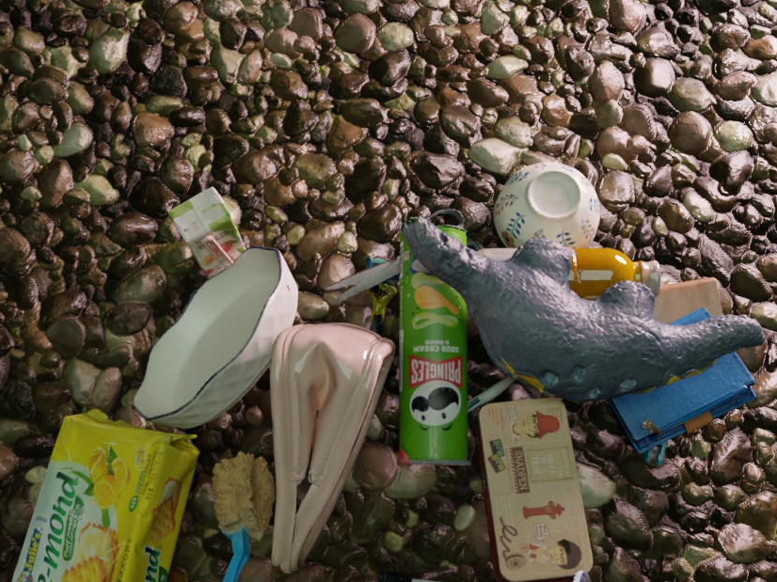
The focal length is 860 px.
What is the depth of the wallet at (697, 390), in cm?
85.6
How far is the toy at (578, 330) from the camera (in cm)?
81.2
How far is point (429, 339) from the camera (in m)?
0.817
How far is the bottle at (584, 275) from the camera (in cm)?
87.9
